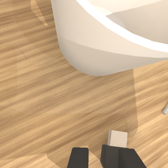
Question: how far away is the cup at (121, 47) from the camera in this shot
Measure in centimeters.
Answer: 6.3 centimeters

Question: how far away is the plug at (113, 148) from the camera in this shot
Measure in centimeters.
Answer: 12.2 centimeters

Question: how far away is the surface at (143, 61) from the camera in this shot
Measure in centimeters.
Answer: 7.5 centimeters

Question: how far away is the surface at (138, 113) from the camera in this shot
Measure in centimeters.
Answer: 14.4 centimeters

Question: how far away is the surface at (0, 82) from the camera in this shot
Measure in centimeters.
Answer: 12.5 centimeters

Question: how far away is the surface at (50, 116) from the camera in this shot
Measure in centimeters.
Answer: 12.8 centimeters

